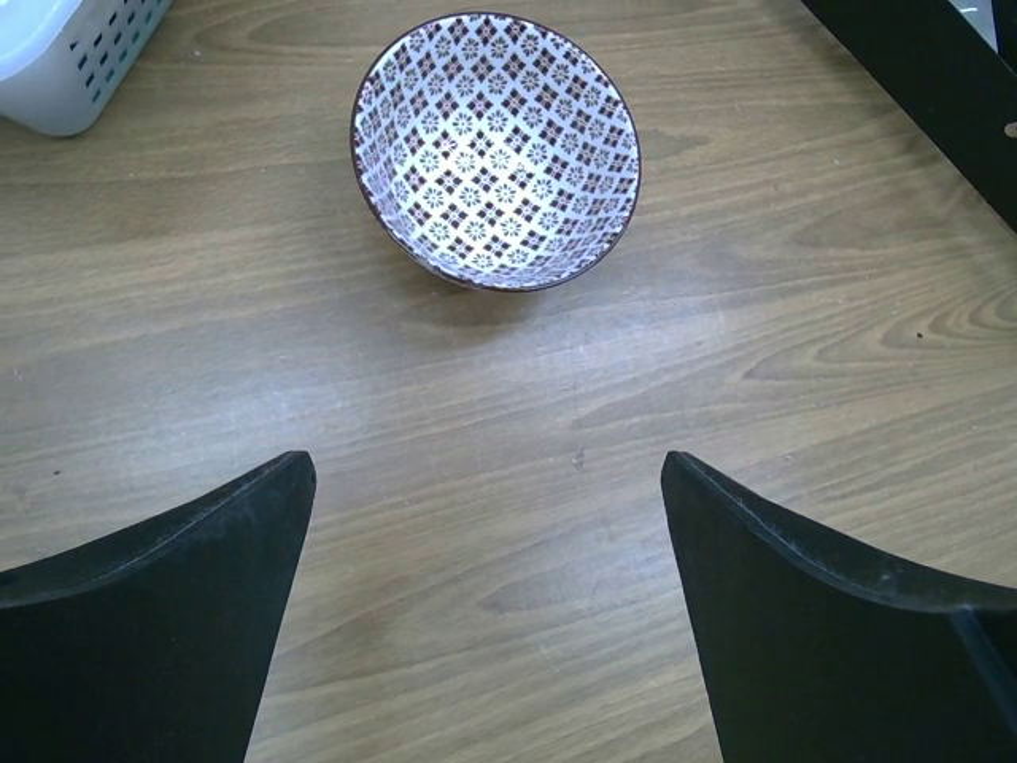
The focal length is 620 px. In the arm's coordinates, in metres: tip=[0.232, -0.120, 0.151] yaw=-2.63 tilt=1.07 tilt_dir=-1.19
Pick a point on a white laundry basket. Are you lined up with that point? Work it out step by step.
White laundry basket: at (54, 72)
Where the gripper would land if lowered vertically: (431, 483)
Offset right in the picture ≈ -0.138 m
Offset up in the picture ≈ 0.137 m
Picture right, in the arm's axes = (cos(yaw), sin(yaw)) = (cos(-2.63), sin(-2.63)) = (-0.872, -0.490)
Picture up, in the arm's axes = (-sin(yaw), cos(yaw)) = (0.490, -0.872)
Move = offset right × picture right + offset up × picture up = -0.138 × (-0.872, -0.490) + 0.137 × (0.490, -0.872) = (0.187, -0.052) m
Goal = tip + move = (0.232, -0.120) + (0.187, -0.052) = (0.419, -0.172) m
Length of the move = √(0.187² + (-0.052)²) = 0.194 m
Lined up (within 0.02 m)? 0.194 ≥ 0.02, so no
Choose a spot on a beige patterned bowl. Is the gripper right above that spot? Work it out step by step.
Beige patterned bowl: at (496, 143)
Where the gripper would land if lowered vertically: (431, 483)
Offset right in the picture ≈ 0.025 m
Offset up in the picture ≈ 0.158 m
Picture right, in the arm's axes = (cos(yaw), sin(yaw)) = (cos(-2.63), sin(-2.63)) = (-0.872, -0.490)
Picture up, in the arm's axes = (-sin(yaw), cos(yaw)) = (0.490, -0.872)
Move = offset right × picture right + offset up × picture up = 0.025 × (-0.872, -0.490) + 0.158 × (0.490, -0.872) = (0.056, -0.150) m
Goal = tip + move = (0.232, -0.120) + (0.056, -0.150) = (0.288, -0.270) m
Length of the move = √(0.056² + (-0.150)²) = 0.160 m
Lined up (within 0.02 m)? 0.160 ≥ 0.02, so no
